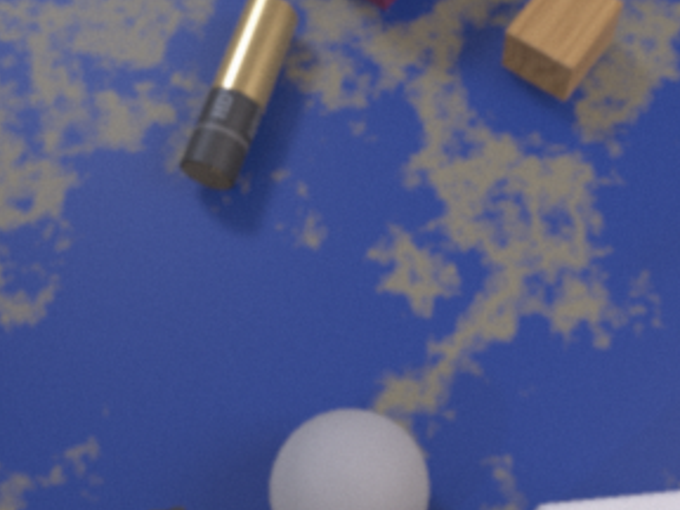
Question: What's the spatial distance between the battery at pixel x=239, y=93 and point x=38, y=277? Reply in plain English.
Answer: Approximately 8.7cm.

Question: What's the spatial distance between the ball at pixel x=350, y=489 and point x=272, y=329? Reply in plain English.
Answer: Approximately 7.6cm.

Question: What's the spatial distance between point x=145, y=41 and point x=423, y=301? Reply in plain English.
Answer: Approximately 13.7cm.

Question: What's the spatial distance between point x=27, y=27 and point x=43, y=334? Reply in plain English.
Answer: Approximately 11.6cm.

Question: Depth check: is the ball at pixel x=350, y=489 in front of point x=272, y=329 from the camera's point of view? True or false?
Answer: true

